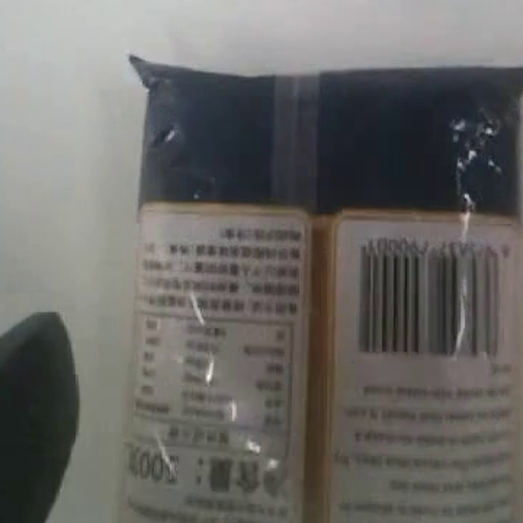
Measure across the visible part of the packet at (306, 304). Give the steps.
Physical size ≈ 8.1 cm
Edges: (136, 300), (517, 310)
Size in the image = √((517 − 136)² + (310 − 300)²) = 381 px
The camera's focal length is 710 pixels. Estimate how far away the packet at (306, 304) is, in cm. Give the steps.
Distance = focal length × physical size ÷ size in the image = 710 × 8.1 ÷ 381 = 15.1 cm
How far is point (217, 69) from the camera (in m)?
0.18
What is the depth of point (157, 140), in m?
0.15
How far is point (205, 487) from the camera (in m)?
0.14
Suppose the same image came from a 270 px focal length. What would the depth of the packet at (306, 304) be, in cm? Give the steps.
Distance = focal length × physical size ÷ size in the image = 270 × 8.1 ÷ 381 = 5.7 cm
